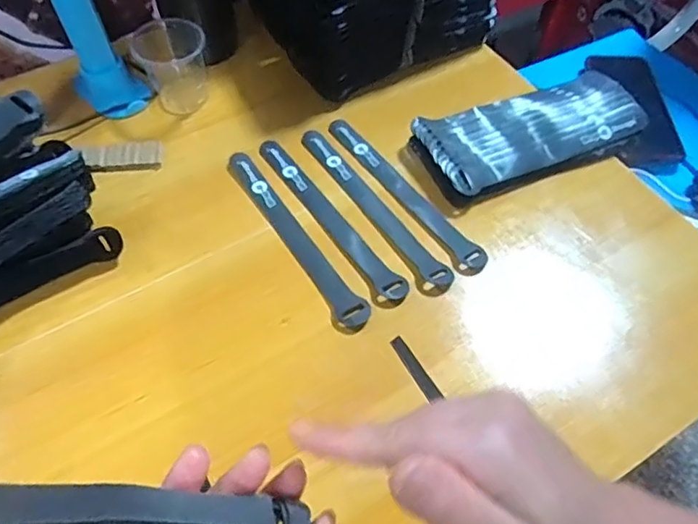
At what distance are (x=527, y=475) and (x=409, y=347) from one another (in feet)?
0.71

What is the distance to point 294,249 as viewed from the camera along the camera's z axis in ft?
1.56

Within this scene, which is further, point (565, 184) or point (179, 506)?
point (565, 184)

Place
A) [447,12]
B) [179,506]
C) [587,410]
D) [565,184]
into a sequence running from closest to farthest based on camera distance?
[179,506] → [587,410] → [565,184] → [447,12]

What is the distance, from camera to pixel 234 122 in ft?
1.86

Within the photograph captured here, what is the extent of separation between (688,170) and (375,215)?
1.373ft

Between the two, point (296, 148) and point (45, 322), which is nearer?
point (45, 322)

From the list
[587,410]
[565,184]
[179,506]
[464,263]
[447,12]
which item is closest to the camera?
[179,506]

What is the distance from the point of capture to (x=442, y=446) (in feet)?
0.70

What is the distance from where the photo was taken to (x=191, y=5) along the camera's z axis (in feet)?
1.93

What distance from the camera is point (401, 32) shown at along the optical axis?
0.57 metres

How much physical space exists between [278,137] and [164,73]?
5.41 inches

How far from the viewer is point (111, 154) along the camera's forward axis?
0.54 m

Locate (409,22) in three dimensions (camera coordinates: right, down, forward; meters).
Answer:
(0.060, -0.239, 0.567)

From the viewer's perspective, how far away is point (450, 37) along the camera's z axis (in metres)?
0.63

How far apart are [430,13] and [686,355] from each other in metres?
0.41

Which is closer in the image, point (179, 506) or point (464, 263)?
point (179, 506)

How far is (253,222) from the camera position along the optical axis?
490 mm

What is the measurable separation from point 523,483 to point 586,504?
0.04 m

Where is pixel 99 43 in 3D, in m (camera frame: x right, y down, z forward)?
(-0.240, -0.211, 0.551)

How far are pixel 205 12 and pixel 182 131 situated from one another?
0.14m

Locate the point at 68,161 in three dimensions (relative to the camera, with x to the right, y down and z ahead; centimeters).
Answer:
(-23.2, -8.3, 47.3)

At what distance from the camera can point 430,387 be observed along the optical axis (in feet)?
1.33
